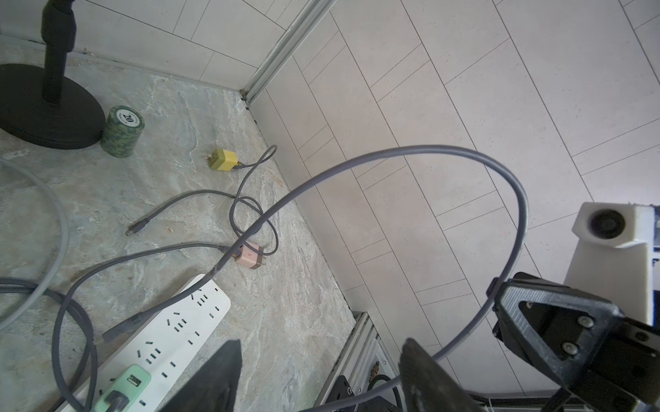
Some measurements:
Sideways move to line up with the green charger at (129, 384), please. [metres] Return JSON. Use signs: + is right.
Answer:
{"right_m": -0.206}
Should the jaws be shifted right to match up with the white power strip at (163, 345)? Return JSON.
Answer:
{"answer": false}
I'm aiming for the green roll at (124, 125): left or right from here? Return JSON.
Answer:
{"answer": "left"}
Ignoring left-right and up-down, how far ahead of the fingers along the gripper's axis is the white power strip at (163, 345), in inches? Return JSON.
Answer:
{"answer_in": 4.9}
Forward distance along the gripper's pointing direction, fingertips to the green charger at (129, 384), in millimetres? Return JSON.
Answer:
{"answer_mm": 82}
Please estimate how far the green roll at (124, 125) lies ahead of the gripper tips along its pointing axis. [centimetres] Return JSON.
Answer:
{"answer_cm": 27.4}
